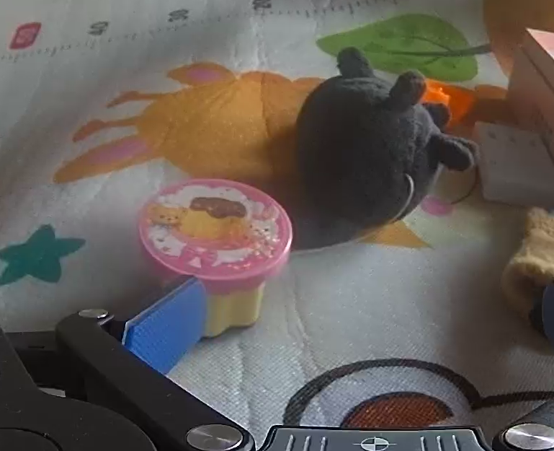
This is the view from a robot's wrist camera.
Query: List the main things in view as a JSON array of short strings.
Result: ["small container with a lid", "round plush toy", "printed mat", "white block-like object", "orange object", "fuzzy tan object", "pink box-like object", "robot gripper"]
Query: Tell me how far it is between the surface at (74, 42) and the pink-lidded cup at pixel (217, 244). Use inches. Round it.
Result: 19 inches
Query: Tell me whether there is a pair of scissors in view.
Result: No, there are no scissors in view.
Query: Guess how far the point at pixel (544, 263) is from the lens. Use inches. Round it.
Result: 8 inches
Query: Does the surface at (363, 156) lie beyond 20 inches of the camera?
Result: no
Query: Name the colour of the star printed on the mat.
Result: Teal green
